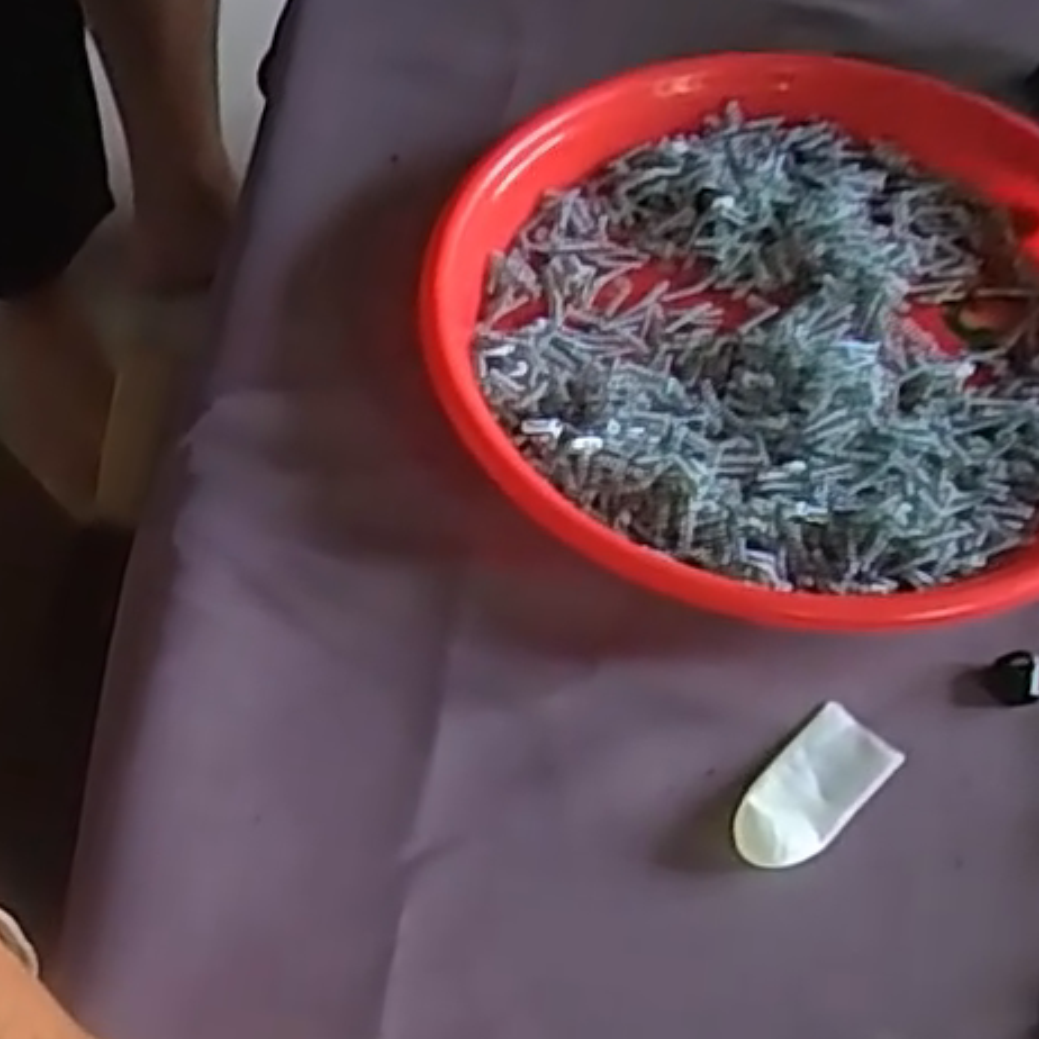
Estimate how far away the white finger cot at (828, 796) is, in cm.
36.7
